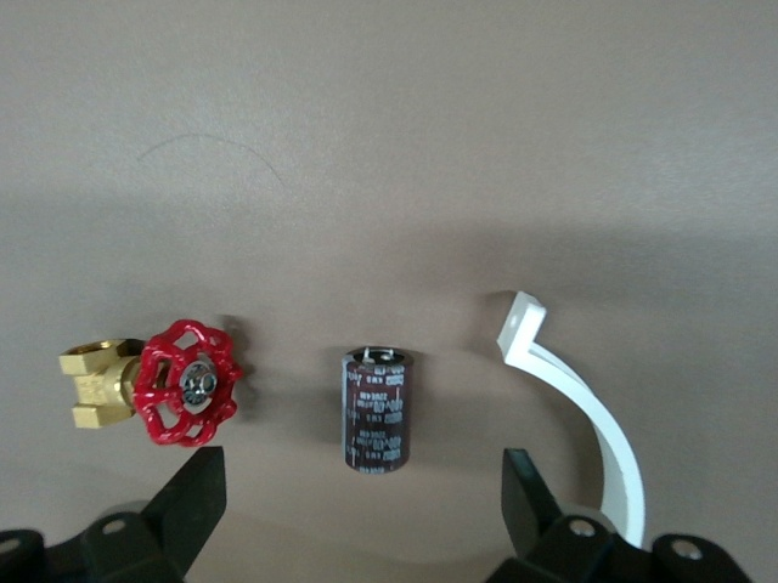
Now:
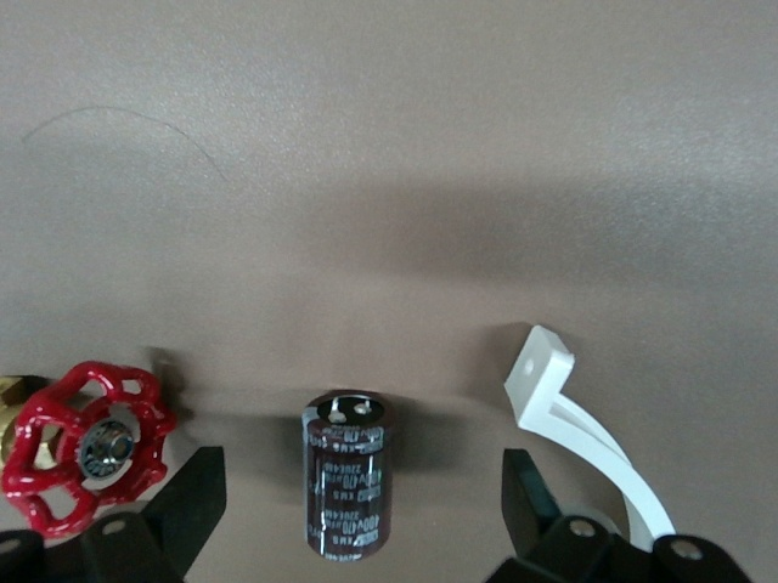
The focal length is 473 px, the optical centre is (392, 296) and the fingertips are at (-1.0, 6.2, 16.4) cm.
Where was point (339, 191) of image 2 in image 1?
[369, 192]
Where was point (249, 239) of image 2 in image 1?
[301, 230]
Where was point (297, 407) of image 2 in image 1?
[335, 360]
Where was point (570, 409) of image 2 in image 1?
[544, 355]
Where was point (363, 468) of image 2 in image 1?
[389, 396]
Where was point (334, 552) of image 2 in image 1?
[367, 465]
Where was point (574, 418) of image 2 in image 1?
[547, 358]
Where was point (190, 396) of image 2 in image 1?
[252, 353]
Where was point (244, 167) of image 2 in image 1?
[299, 175]
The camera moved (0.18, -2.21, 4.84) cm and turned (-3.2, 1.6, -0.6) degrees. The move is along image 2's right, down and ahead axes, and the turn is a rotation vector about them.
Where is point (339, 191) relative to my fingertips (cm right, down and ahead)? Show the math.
Same point in image 1: (369, 192)
Lens distortion: small
With the camera's turn undone = (369, 192) rotated by (3.2, -1.6, 0.6) degrees = (357, 163)
Parallax in y = 163 − 191 = -28 px
Pixels from centre = 163 − 296 = -133 px
Depth = (focal length × move down − pixels from centre × move ahead) / parallax = (473 × (-2.21) − (-133) × 4.84) / (-28) = (-1045.33 − (-643.72)) / (-28) = -401.61 / (-28) = 14.3 cm
Right of the camera = (x − centre x) × depth / focal length = (339 − 392) × 14.3 / 473 = -1.6 cm
Down from the camera = (y − centre y) × depth / focal length = (191 − 296) × 14.3 / 473 = -3.2 cm
Offset = (right, down, depth) − fingertips = (-1.6, -3.2, 14.3) − (-1.0, 6.2, 16.4) = (-0.6, -9.4, -2.1) cm
Would closing now pinch that exact spot? no
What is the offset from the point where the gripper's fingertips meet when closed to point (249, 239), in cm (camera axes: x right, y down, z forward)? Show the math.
Same point in image 1: (301, 230)
Lens distortion: small
With the camera's turn undone = (301, 230) rotated by (3.2, -1.6, 0.6) degrees = (287, 201)
Parallax in x = 287 − 249 = 38 px
Pixels from centre = 287 − 392 = -105 px
Depth = (focal length × move right − pixels from centre × move ahead) / parallax = (473 × 0.18 − (-105) × 4.84) / 38 = (85.14 − (-508.2)) / 38 = 593.34 / 38 = 15.6 cm
Right of the camera = (x − centre x) × depth / focal length = (249 − 392) × 15.6 / 473 = -4.7 cm
Down from the camera = (y − centre y) × depth / focal length = (239 − 296) × 15.6 / 473 = -1.9 cm
Offset = (right, down, depth) − fingertips = (-4.7, -1.9, 15.6) − (-1.0, 6.2, 16.4) = (-3.7, -8.1, -0.8) cm
Would closing now pinch that exact spot? no
